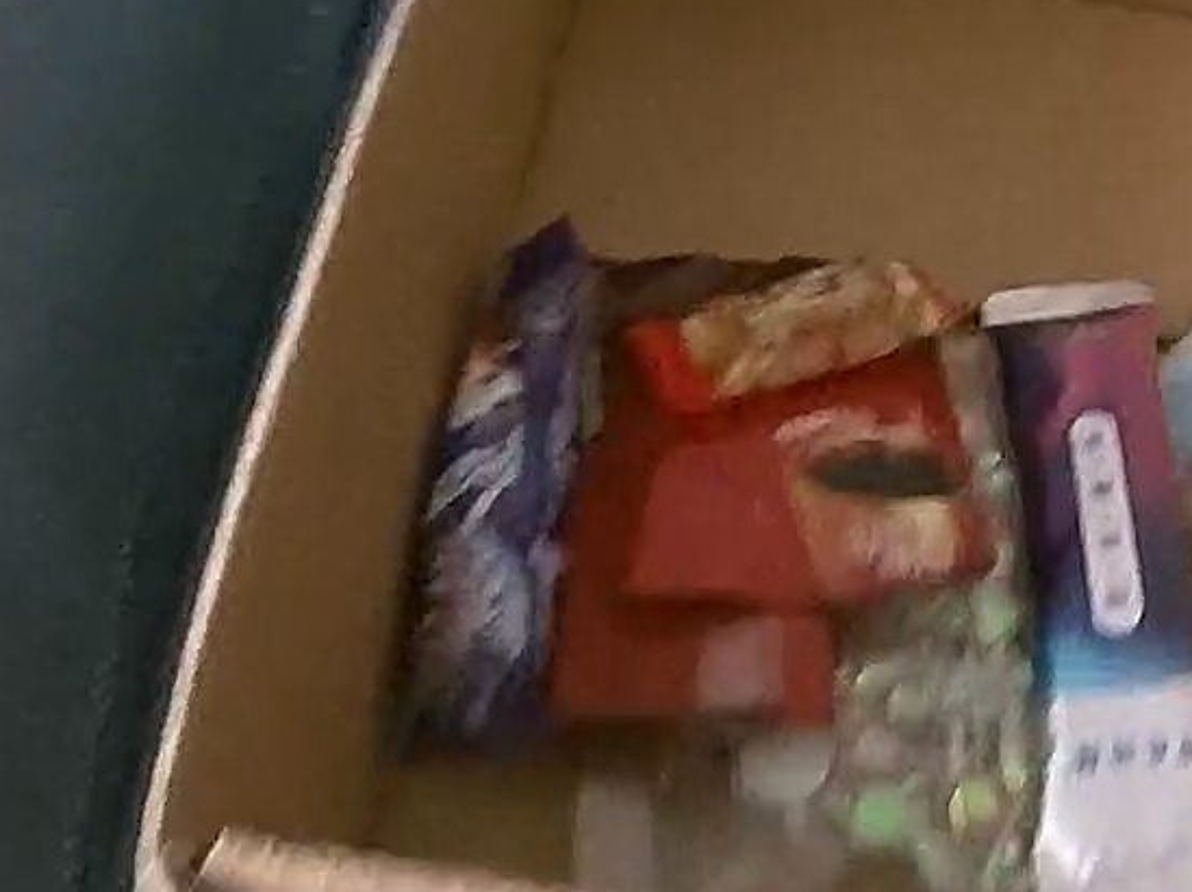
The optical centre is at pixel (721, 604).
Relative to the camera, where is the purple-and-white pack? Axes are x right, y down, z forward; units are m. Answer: (0.088, 0.009, 0.312)
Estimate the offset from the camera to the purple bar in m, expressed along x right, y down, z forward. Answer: (-0.033, -0.017, 0.329)
